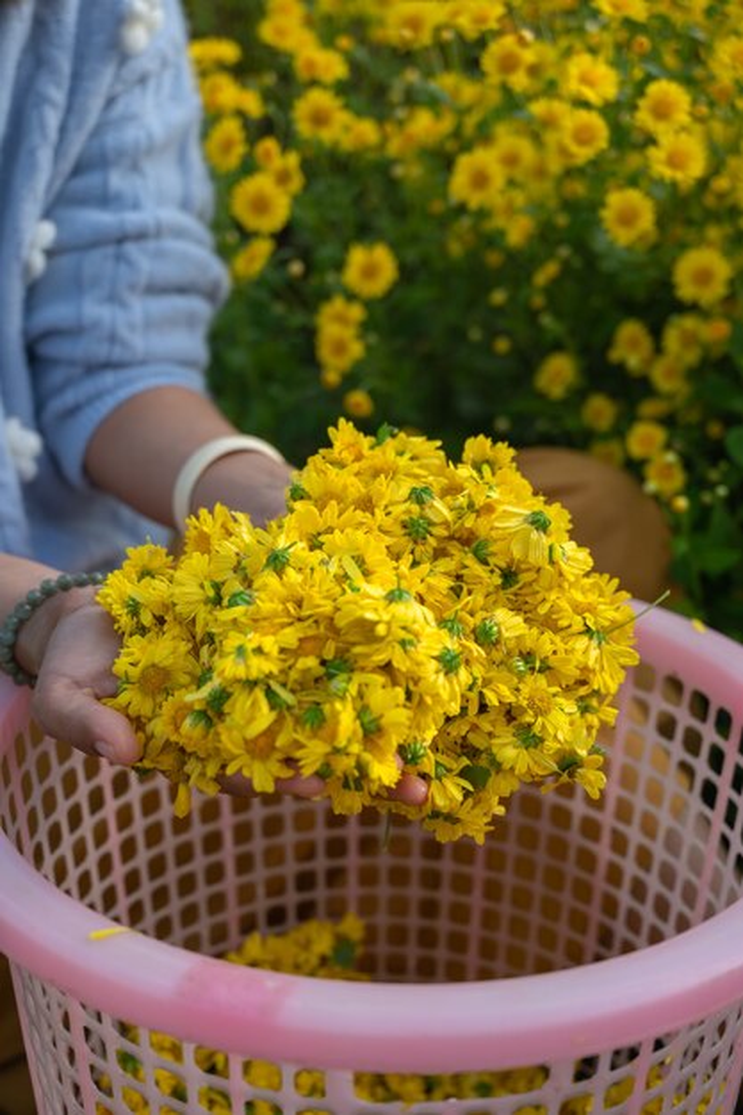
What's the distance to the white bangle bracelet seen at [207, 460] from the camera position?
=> 112.3 centimetres
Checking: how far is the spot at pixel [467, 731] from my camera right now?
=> 84.5 centimetres
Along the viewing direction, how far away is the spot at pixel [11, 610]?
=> 96.6 centimetres
